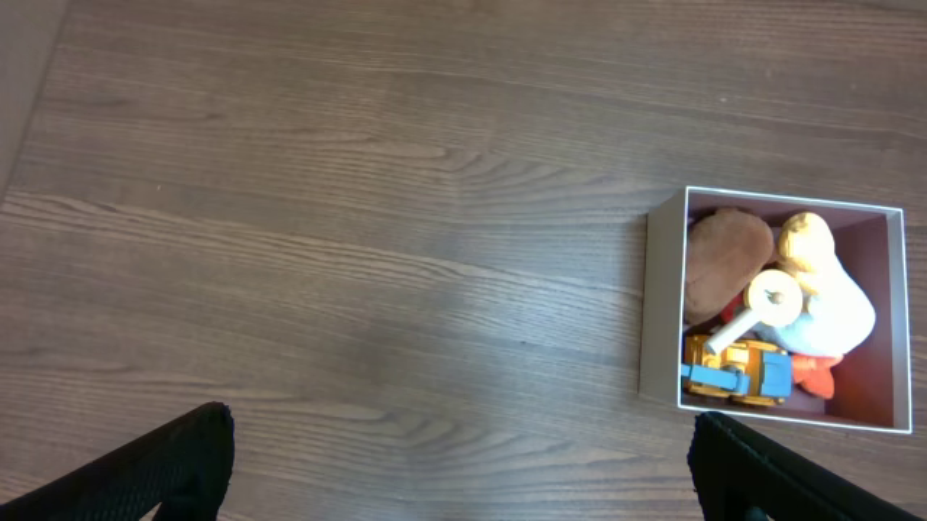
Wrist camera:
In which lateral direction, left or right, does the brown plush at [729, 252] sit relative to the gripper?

right

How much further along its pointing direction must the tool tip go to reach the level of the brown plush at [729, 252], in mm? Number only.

311

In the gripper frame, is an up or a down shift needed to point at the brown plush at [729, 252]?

down

